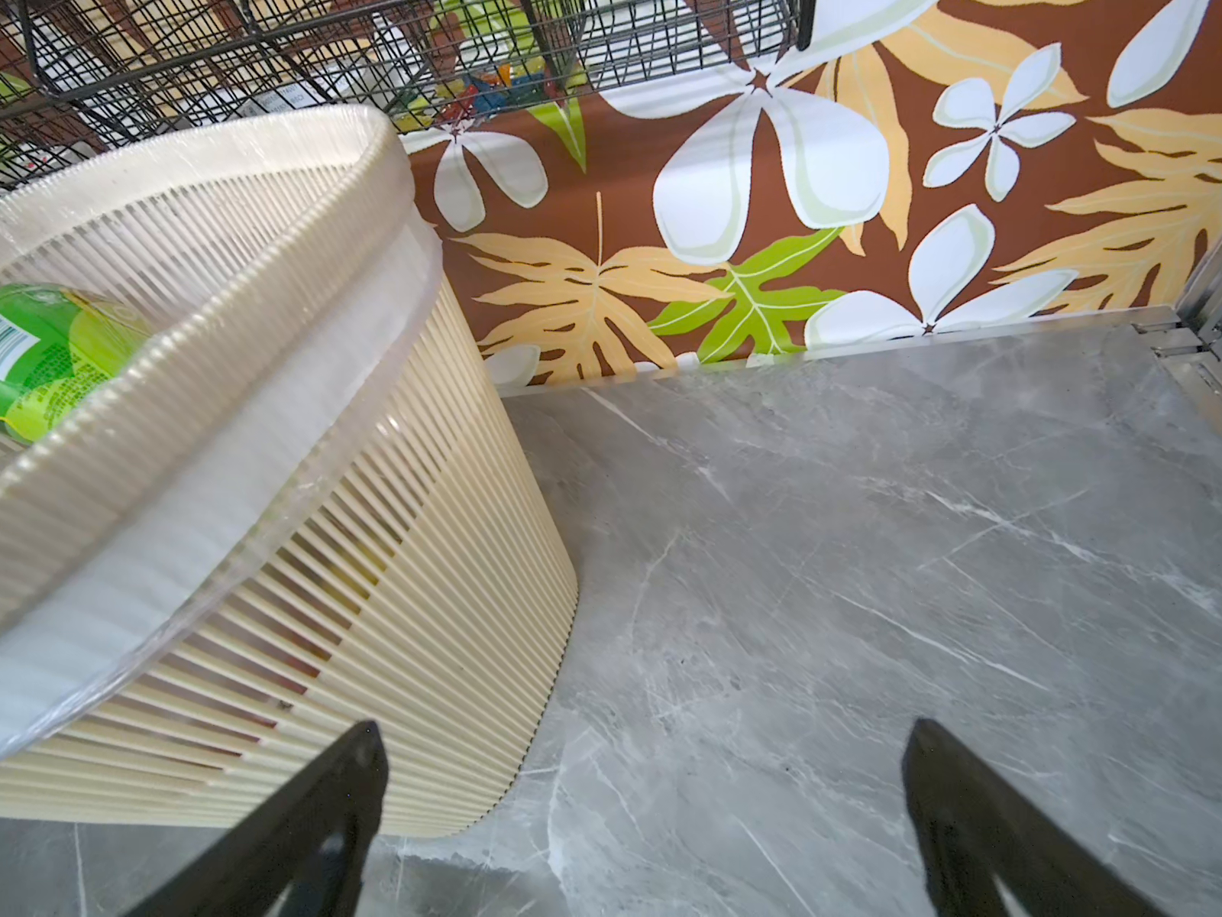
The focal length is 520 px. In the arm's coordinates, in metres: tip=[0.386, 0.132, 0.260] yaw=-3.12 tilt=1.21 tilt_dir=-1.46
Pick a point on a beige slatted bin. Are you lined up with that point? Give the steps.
Beige slatted bin: pixel (388, 594)
Going straight down, the gripper lands at: (739, 882)
Error right in the image ≈ -0.109 m
Error up in the image ≈ 0.069 m
Image right, in the arm's axes = (cos(yaw), sin(yaw)) = (cos(-3.12), sin(-3.12)) = (-1.000, -0.022)
Image up, in the arm's axes = (-sin(yaw), cos(yaw)) = (0.022, -1.000)
Move = error right * image right + error up * image up = -0.109 * (-1.000, -0.022) + 0.069 * (0.022, -1.000) = (0.111, -0.067) m
Goal = tip + move = (0.386, 0.132) + (0.111, -0.067) = (0.497, 0.065) m
Distance to move = sqrt(0.111^2 + (-0.067)^2) = 0.130 m
Lined up (within 0.02 m)? 0.130 >= 0.02, so no
